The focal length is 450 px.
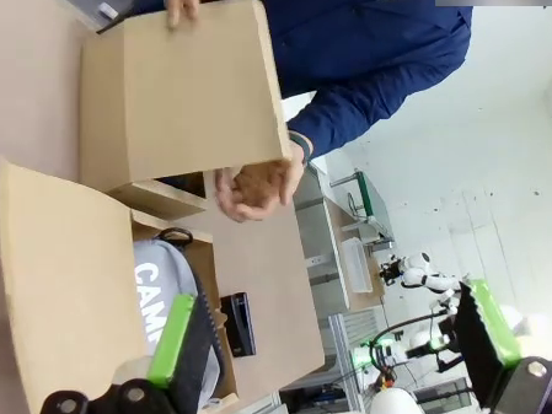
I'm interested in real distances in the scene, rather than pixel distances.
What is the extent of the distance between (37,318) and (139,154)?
26.9 cm

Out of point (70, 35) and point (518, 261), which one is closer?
point (70, 35)

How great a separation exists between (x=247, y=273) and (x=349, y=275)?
4.334 feet

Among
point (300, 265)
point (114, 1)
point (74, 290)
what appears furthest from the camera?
point (114, 1)

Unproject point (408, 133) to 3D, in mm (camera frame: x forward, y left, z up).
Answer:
(3726, -1153, 639)

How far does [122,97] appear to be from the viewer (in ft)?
1.702

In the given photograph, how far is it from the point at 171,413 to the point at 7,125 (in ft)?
1.513

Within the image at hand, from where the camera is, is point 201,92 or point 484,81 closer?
point 201,92

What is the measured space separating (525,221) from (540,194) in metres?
0.275

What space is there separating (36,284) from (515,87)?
3792 millimetres

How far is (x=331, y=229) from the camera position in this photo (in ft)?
7.079

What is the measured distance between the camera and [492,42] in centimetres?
274.6

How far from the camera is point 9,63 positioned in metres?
0.443

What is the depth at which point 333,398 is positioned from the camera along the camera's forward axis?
7.832 feet

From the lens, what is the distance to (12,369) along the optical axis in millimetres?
364

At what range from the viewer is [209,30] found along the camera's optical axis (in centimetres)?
54.1

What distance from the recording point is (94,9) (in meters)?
1.794

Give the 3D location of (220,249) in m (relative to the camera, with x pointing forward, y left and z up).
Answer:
(0.849, 0.106, -0.083)

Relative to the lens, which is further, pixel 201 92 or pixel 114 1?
pixel 114 1

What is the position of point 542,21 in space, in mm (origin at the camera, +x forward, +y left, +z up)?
(2541, -1860, 1296)

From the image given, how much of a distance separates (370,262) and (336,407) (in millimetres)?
874

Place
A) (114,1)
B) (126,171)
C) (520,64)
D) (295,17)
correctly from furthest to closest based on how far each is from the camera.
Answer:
(520,64), (114,1), (295,17), (126,171)

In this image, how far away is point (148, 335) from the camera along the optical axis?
18.78 inches
